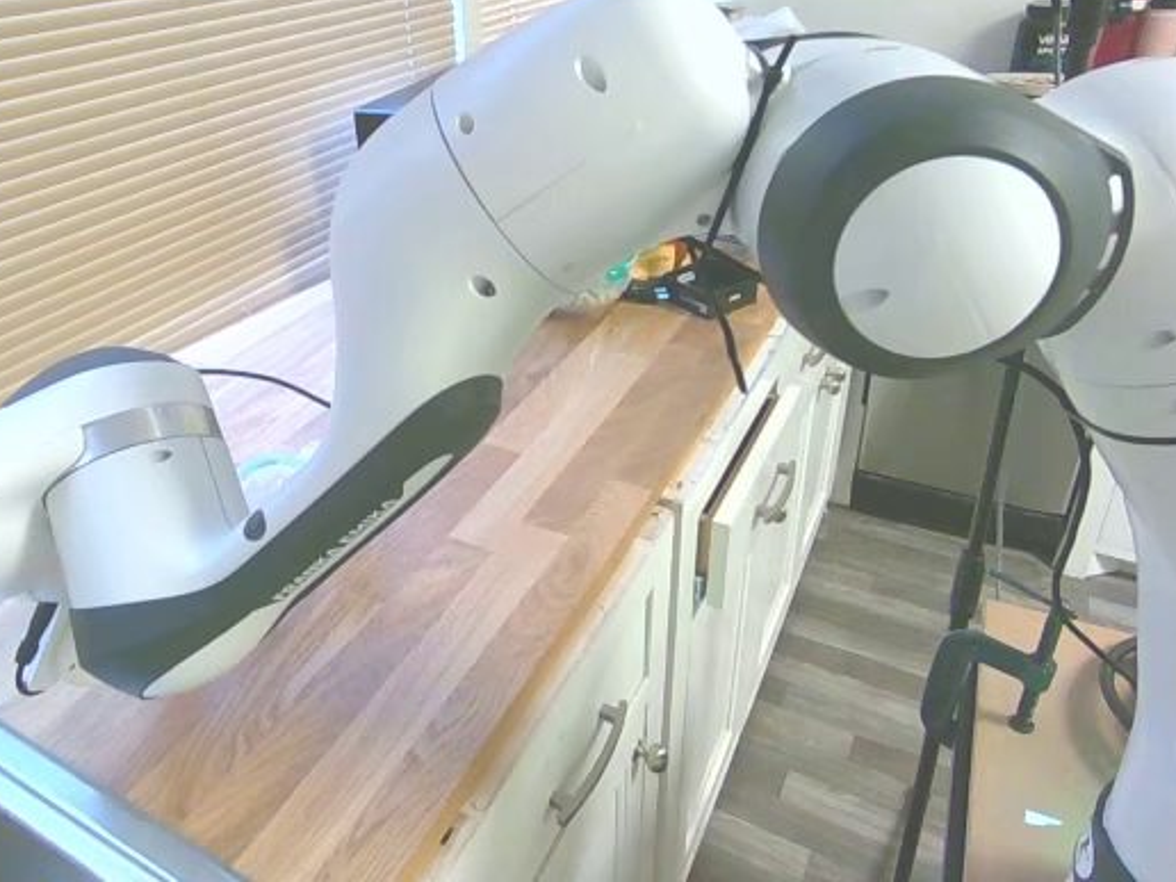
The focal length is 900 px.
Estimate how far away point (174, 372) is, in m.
0.481
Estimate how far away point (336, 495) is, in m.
0.386
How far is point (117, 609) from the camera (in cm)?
42.4
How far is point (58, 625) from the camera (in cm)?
57.7
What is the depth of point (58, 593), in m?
0.529
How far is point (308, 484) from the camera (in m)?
0.392
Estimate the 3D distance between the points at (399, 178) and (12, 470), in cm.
24.6
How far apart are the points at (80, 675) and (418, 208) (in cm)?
44.4
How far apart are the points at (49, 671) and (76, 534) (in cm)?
19.4
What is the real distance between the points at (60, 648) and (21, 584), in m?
0.113
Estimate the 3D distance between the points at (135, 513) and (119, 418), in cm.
5.0
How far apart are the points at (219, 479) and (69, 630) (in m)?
0.201
